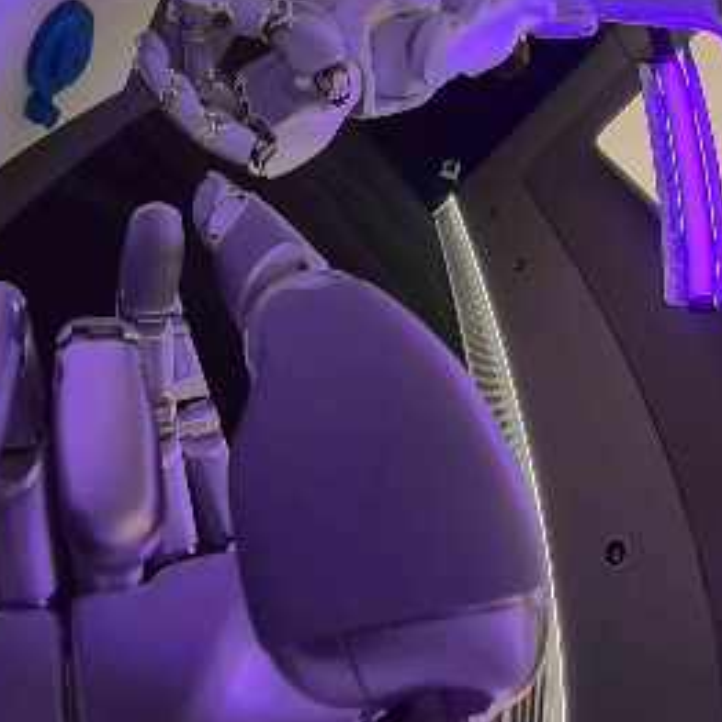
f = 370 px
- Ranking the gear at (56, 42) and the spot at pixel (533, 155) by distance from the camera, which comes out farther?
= spot at pixel (533, 155)
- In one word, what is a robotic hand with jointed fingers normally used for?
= Grasping
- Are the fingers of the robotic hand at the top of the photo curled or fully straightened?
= The fingers of that hand are curled.
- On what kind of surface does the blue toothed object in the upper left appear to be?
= A pale, flat surface
